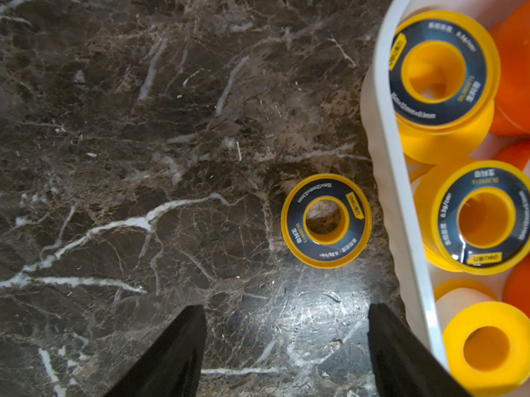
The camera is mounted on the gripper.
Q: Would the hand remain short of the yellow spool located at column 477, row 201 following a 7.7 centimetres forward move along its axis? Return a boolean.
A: false
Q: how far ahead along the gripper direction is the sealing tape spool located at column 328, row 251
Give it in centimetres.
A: approximately 5.7 centimetres
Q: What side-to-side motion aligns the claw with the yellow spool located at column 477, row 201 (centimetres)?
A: 10.5 centimetres to the right
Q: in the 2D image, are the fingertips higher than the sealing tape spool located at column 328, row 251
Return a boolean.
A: false
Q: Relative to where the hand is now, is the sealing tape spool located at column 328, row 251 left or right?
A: right
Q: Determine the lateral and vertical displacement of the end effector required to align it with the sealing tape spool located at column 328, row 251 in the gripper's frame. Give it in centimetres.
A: 2.7 centimetres to the right and 2.2 centimetres down
